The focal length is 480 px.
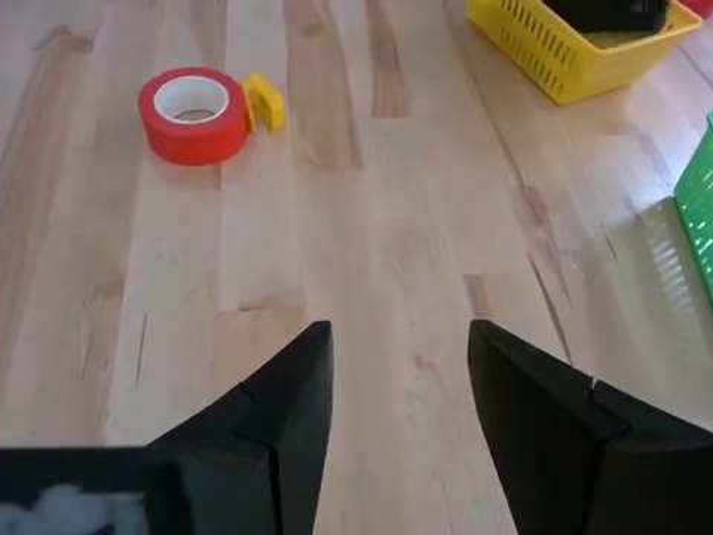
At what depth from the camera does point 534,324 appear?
0.842ft

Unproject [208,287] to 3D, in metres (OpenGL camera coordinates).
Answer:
(-0.075, -0.010, -0.248)

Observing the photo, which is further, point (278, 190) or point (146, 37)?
point (146, 37)

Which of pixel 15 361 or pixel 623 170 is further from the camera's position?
pixel 623 170

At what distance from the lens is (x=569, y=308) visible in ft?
0.869

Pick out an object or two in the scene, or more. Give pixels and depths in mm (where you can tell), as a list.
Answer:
- red tape roll (195,115)
- pale wood-grain counter (383,223): 282 mm

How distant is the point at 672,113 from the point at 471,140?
0.176 meters

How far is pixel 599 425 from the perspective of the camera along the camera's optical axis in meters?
0.061

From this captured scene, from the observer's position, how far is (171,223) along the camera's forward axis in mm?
266

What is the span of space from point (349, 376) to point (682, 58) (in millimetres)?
416

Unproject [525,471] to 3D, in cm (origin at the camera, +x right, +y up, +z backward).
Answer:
(2.8, -3.4, -7.9)

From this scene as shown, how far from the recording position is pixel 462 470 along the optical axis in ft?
0.700

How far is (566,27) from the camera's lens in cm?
32.0

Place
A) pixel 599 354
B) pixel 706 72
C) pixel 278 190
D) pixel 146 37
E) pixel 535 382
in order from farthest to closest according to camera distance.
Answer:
pixel 706 72 → pixel 146 37 → pixel 278 190 → pixel 599 354 → pixel 535 382

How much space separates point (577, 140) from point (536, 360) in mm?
305

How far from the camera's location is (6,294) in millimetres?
234

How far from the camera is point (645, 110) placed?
0.368m

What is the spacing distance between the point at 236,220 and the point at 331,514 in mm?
158
